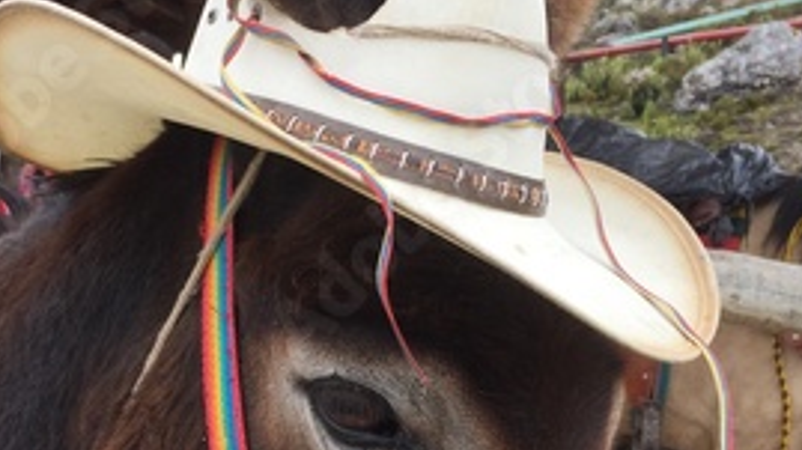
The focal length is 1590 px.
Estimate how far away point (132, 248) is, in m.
0.832
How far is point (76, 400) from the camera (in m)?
0.842
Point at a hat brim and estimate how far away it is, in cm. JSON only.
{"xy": [553, 254], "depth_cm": 72.9}
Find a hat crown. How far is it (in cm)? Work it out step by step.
Pixel: (409, 46)
Endpoints: (192, 49), (547, 46)
Size in the image = sqrt((547 - 192)^2 + (49 - 46)^2) = 355 px
Actual size ≈ 16.7 cm
Depth = focal length * actual size / size in the image = 1590 * 16.7 / 355 = 74.8 cm
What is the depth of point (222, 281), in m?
0.777
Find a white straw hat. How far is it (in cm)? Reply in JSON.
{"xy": [380, 120], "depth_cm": 74.0}
